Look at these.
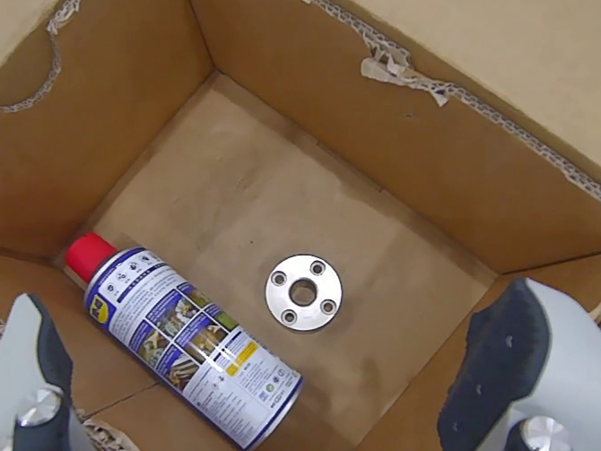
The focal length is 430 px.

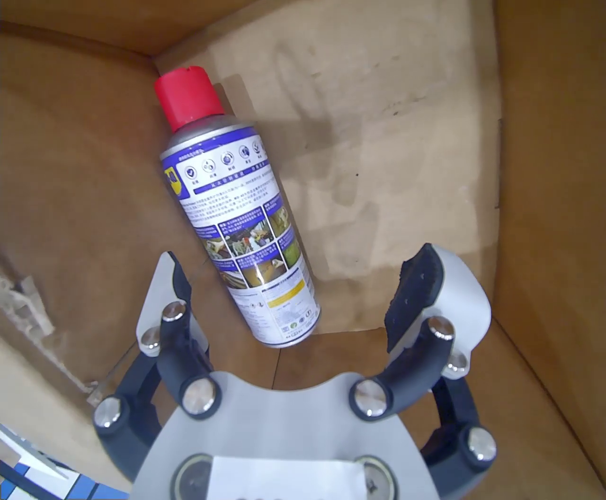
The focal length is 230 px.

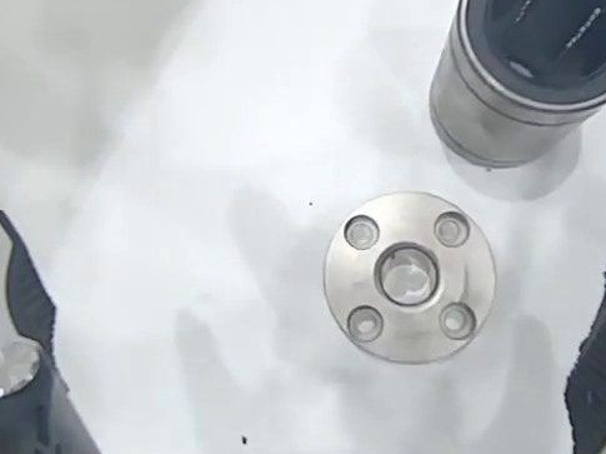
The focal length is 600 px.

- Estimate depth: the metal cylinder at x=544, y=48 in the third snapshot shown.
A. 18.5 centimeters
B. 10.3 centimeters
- A
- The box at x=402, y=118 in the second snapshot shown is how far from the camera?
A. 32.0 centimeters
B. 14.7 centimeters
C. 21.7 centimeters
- B
